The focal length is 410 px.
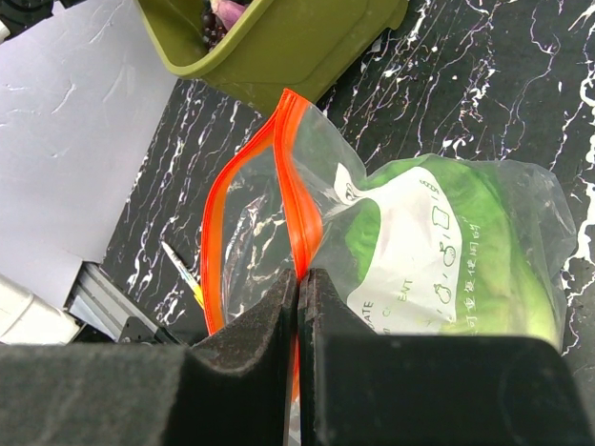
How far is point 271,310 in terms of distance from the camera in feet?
0.33

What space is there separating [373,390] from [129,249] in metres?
0.76

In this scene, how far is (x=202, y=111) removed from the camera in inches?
27.55

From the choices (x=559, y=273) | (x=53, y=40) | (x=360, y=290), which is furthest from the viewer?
(x=53, y=40)

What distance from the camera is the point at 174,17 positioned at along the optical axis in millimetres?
599

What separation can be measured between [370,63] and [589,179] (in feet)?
0.92

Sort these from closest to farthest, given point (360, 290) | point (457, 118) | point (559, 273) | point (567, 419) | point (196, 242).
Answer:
point (567, 419) → point (360, 290) → point (559, 273) → point (457, 118) → point (196, 242)

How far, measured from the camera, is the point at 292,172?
152mm

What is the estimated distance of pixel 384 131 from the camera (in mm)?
459

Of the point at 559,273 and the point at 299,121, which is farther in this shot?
the point at 559,273

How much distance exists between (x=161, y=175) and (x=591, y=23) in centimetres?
62.9

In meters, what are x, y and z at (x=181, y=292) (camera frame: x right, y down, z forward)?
(-0.167, 0.100, 0.608)

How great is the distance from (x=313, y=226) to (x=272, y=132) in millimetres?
65

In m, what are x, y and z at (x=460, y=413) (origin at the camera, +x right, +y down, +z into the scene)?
(0.012, 0.014, 0.030)

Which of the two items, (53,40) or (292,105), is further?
(53,40)

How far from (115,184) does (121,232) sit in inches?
3.81

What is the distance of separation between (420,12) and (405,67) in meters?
0.07

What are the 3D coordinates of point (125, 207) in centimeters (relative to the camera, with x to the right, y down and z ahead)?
(-31.4, -2.9, 77.7)

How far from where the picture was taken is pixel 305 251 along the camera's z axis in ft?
0.43

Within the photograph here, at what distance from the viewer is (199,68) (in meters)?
0.41

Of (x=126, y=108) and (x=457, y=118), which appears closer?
(x=457, y=118)

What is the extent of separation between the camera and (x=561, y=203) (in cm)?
32.6

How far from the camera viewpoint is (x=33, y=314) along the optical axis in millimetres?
473
